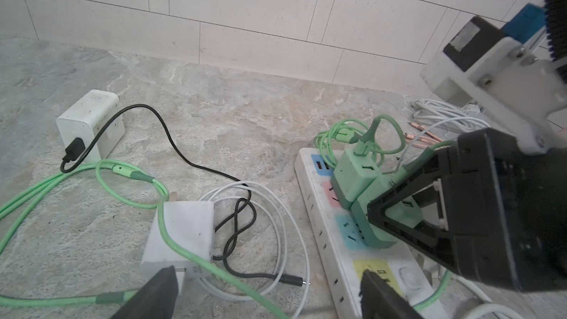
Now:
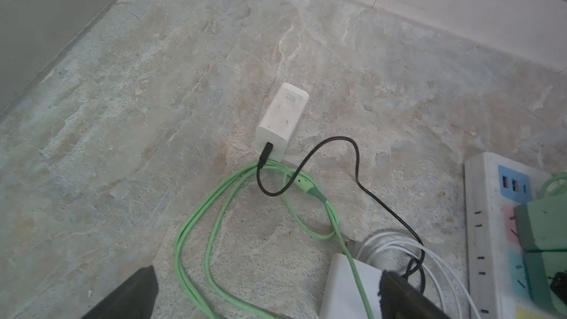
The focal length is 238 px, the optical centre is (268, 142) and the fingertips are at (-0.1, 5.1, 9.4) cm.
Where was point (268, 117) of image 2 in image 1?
[68, 111]
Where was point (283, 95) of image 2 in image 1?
[88, 96]
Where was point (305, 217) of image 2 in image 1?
[133, 199]
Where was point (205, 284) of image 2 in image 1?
out of view
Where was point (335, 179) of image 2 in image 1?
[165, 165]
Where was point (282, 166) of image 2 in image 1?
[101, 164]
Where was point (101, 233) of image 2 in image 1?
out of view
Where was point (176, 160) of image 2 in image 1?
out of view
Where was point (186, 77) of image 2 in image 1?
out of view
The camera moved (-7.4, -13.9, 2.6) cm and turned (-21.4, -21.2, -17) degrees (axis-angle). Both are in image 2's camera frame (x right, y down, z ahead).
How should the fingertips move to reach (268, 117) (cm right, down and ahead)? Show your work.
Same point in image 1: (68, 111)
Lens distortion: small
With the camera's turn undone = (68, 111) rotated by (21.4, 21.2, 17) degrees = (196, -16)
Shift in y = -16 − 117 = -133 px
Pixels from centre = -16 − 142 = -158 px
Depth = (focal length × move down − pixels from centre × move ahead) ÷ shift = (238 × (-13.9) − (-158) × 2.6) ÷ (-133) = (-3308.2 − (-410.8)) ÷ (-133) = -2897.4 ÷ (-133) = 21.8 cm
Right of the camera = (x − centre x) × depth ÷ focal length = (268 − 268) × 21.8 ÷ 238 = 0.0 cm
Down from the camera = (y − centre y) × depth ÷ focal length = (117 − 142) × 21.8 ÷ 238 = -2.3 cm
Offset = (right, down, depth) − fingertips = (0.0, -2.3, 21.8) − (-0.1, 5.1, 9.4) = (0.1, -7.4, 12.4) cm
Is that point where the fingertips would close? no
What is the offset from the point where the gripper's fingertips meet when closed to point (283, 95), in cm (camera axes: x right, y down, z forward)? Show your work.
Same point in image 1: (88, 96)
Lens distortion: small
With the camera's turn undone = (88, 96) rotated by (21.4, 21.2, 17) degrees = (214, -30)
Shift in y = -30 − 95 = -125 px
Pixels from centre = -30 − 142 = -172 px
Depth = (focal length × move down − pixels from centre × move ahead) ÷ shift = (238 × (-13.9) − (-172) × 2.6) ÷ (-125) = (-3308.2 − (-447.2)) ÷ (-125) = -2861 ÷ (-125) = 22.9 cm
Right of the camera ≈ 1.5 cm
Down from the camera ≈ -4.3 cm
Offset = (right, down, depth) − fingertips = (1.5, -4.3, 22.9) − (-0.1, 5.1, 9.4) = (1.6, -9.4, 13.5) cm
Is that point where the fingertips would close? no
